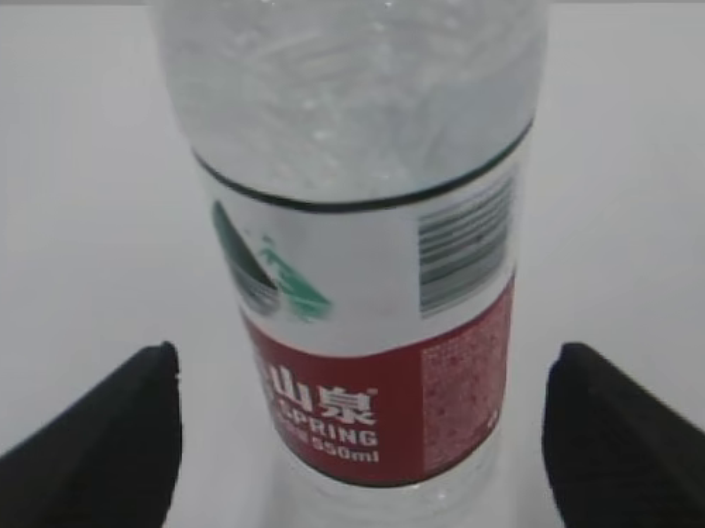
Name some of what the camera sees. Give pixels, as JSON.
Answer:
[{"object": "Nongfu Spring water bottle", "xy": [363, 238]}]

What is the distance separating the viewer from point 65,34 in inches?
16.55

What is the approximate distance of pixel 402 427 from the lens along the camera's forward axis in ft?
0.487

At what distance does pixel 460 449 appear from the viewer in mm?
164

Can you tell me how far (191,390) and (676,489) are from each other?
0.177 metres

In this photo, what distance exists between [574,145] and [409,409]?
197 millimetres

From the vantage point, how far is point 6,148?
339 mm

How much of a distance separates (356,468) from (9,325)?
160 millimetres

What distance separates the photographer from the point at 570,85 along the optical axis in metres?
0.335

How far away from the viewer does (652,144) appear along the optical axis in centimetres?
29.8

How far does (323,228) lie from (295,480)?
0.108 meters

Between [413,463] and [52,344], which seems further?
[52,344]

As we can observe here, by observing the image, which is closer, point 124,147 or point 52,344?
point 52,344

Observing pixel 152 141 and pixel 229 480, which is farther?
pixel 152 141

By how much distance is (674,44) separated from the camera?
1.159ft

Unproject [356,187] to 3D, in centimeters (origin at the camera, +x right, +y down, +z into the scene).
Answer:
(0.1, -1.2, 10.4)

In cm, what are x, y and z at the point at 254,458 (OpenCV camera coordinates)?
(-2.9, 5.8, 21.0)

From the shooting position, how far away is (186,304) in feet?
0.841
